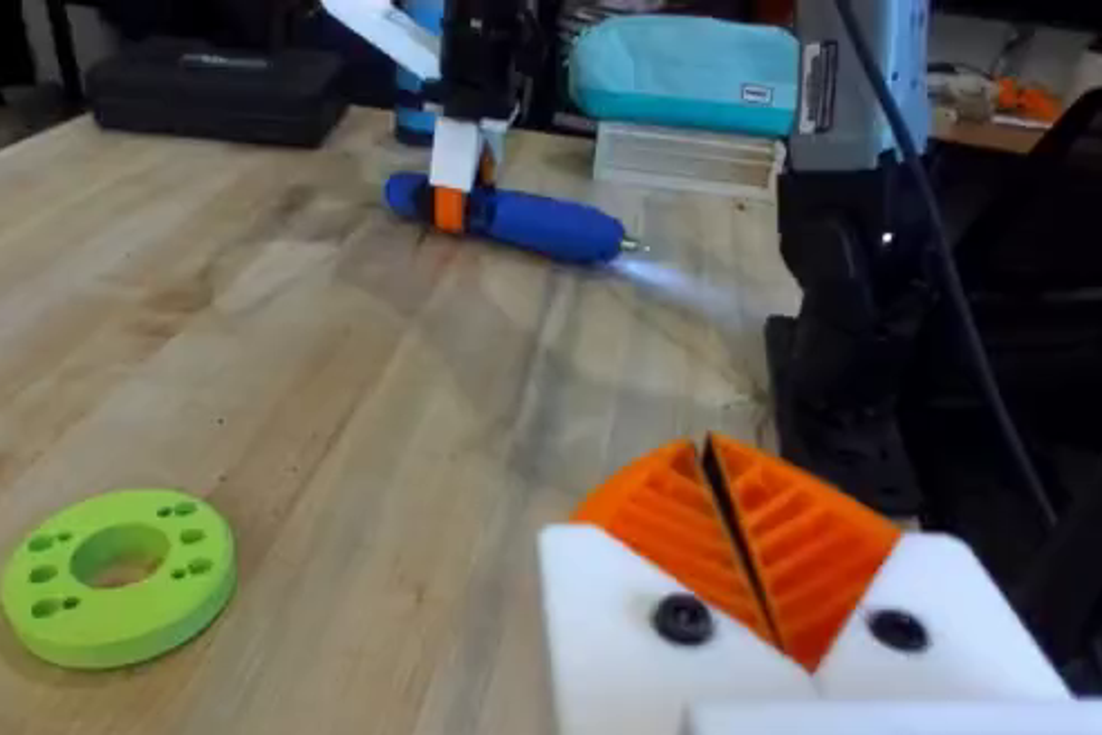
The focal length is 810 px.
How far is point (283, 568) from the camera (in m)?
0.367
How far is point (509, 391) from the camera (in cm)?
49.9
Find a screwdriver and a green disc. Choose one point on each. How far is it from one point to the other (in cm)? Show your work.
Screwdriver: pixel (556, 227), depth: about 64.6 cm
Green disc: pixel (119, 574), depth: about 35.1 cm
Difference across the image: about 29.8 cm
Depth difference = 64.6 - 35.1 = 29.5 cm
Distance = sqrt(difference across the image^2 + depth difference^2) = sqrt(29.8^2 + 29.5^2) = 41.9 cm
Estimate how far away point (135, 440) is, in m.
0.431
